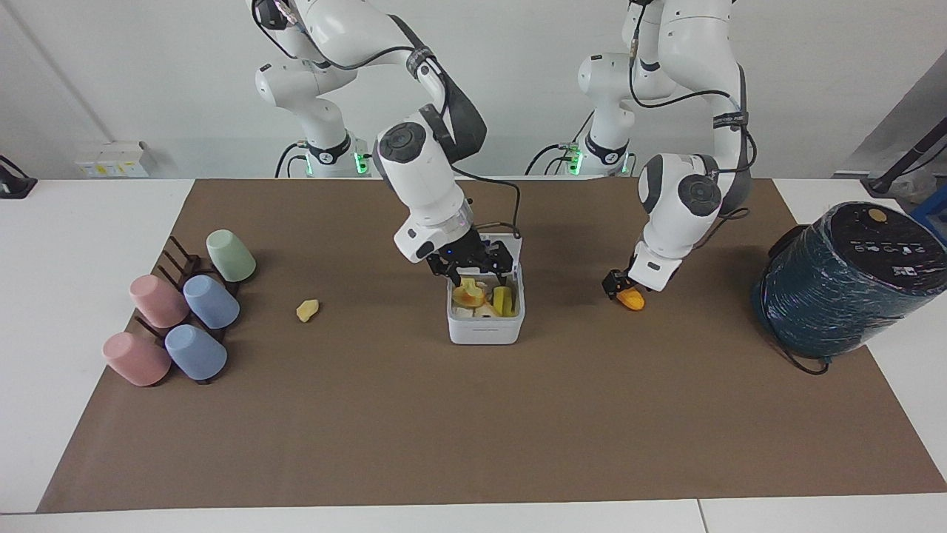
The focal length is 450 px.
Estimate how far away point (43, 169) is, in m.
1.929
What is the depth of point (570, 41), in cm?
159.6
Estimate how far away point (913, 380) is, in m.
0.939
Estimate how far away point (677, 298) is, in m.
1.029
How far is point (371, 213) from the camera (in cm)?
116.7
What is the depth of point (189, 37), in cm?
152.8
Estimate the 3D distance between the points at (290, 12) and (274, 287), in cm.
55.8
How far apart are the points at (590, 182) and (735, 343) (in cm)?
53.9
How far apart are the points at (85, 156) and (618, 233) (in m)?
2.090
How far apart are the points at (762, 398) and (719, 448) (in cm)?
15.1
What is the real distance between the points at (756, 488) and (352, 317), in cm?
83.7
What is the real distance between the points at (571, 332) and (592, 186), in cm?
46.3
